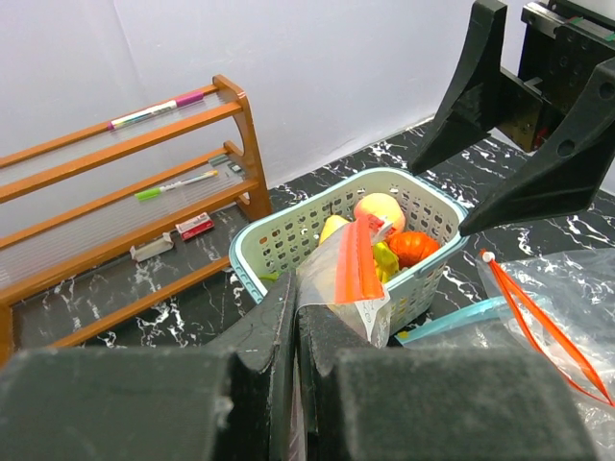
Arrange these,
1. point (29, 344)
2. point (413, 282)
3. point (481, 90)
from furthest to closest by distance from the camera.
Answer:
point (29, 344) > point (413, 282) > point (481, 90)

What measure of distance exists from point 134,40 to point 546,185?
0.632 meters

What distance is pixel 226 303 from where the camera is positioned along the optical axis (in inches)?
25.42

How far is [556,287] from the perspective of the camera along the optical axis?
0.587 m

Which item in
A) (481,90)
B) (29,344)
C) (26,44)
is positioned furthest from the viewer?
(29,344)

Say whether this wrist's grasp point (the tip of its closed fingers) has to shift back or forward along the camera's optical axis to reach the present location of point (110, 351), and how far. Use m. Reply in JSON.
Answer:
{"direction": "back", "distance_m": 0.115}

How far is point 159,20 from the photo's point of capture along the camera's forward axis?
0.608 meters

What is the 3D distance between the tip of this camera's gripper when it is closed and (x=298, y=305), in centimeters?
3.5

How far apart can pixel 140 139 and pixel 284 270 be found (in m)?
0.279

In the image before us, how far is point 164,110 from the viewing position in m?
0.541

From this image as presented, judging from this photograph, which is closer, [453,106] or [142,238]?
[453,106]

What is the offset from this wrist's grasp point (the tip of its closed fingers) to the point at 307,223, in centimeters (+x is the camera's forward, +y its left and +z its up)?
(42.2, -1.2, 3.4)

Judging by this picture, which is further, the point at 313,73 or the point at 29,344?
the point at 313,73

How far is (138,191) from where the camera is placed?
63.8 cm

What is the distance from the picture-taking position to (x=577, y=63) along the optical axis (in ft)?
0.666

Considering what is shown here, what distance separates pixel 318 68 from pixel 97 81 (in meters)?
0.423

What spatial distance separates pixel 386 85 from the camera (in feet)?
2.960

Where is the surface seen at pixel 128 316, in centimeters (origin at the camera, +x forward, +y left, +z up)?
(62.7, 28.8, -13.9)

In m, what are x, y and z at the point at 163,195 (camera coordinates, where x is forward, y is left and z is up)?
(0.628, 0.228, 0.063)

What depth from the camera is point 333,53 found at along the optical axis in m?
0.789

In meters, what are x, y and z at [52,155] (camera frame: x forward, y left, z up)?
(0.492, 0.328, 0.104)

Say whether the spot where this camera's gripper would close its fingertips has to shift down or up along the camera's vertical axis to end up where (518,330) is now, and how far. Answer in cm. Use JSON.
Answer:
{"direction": "down", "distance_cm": 11.5}

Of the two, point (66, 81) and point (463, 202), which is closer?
point (66, 81)

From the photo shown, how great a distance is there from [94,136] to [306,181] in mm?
462

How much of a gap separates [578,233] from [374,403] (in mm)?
804

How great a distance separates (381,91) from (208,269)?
0.587m

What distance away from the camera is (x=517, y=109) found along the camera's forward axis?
262 millimetres
